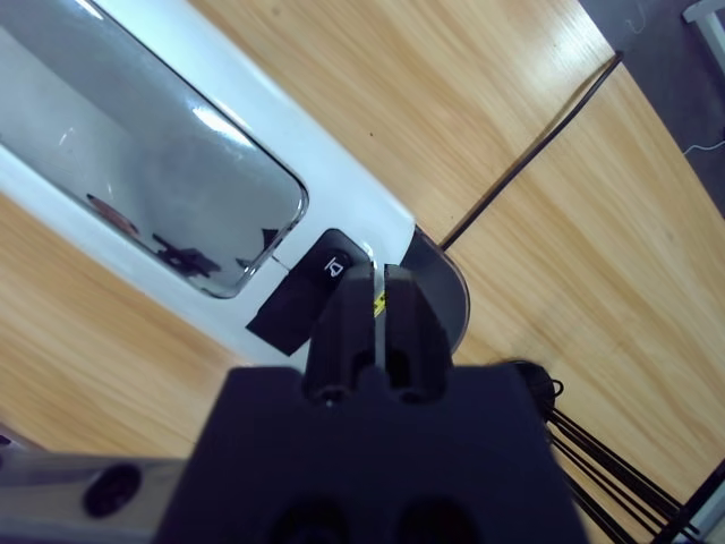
1. Can you tell how far the surface at column 152, row 333 is from the camera (m)?
0.316 metres
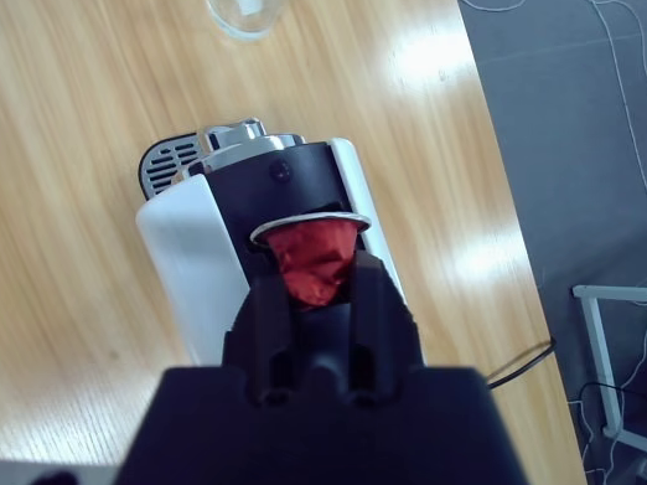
2. Can you tell how far the red capsule located at column 311, row 256 is from the camera (m)?
0.112 metres
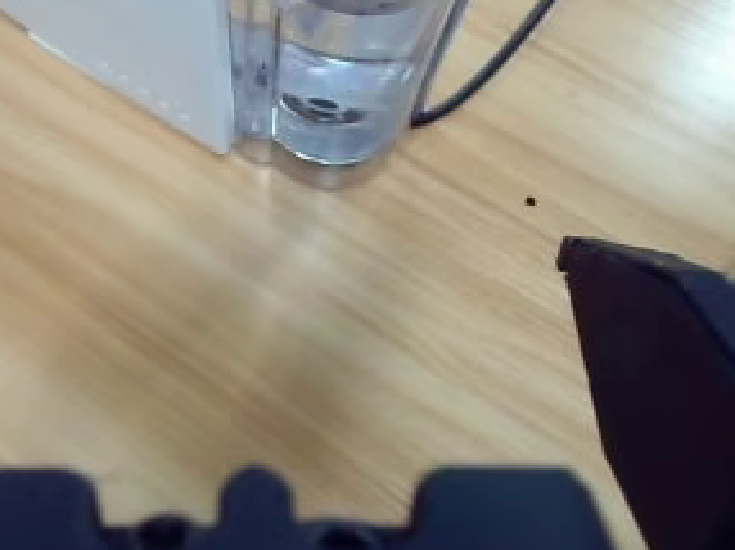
3. Can you tell how far the surface at column 296, row 299 is from the camera (m)?
0.344 metres
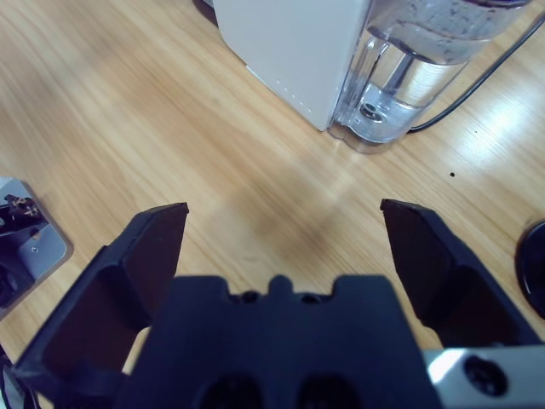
4. Can you tell how far the surface at column 419, row 237 is from the camera (m)?
0.091 metres
